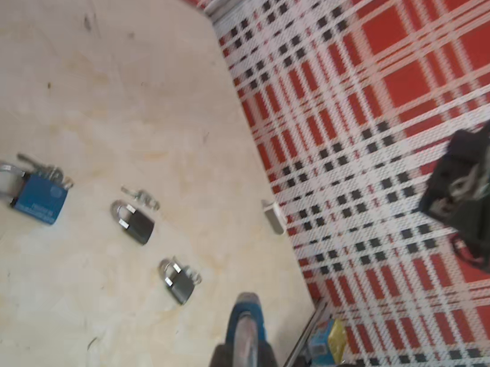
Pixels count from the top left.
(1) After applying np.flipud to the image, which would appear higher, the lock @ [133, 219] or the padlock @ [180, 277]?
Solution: The padlock
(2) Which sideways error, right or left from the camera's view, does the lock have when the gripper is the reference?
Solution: Left
